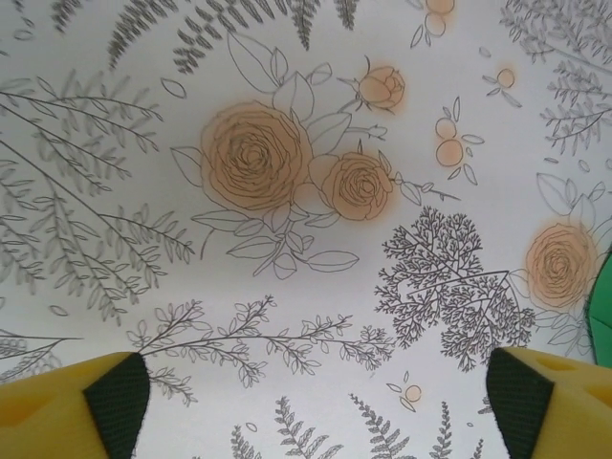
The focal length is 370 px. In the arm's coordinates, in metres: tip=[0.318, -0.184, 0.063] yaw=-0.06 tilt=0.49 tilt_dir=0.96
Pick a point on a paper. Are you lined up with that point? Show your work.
Paper: at (307, 203)
Spot straight below the gripper: (280, 316)
Error right in the picture ≈ 0.010 m
Error up in the picture ≈ 0.043 m
Picture right, in the arm's axes = (cos(yaw), sin(yaw)) = (cos(-0.06), sin(-0.06)) = (0.998, -0.060)
Picture up, in the arm's axes = (-sin(yaw), cos(yaw)) = (0.060, 0.998)
Move = error right * picture right + error up * picture up = 0.010 * (0.998, -0.060) + 0.043 * (0.060, 0.998) = (0.013, 0.042) m
New position = tip + move = (0.318, -0.184) + (0.013, 0.042) = (0.331, -0.142) m
Length of the move = sqrt(0.013^2 + 0.042^2) = 0.044 m
Lined up (within 0.02 m)? 0.044 >= 0.02, so no
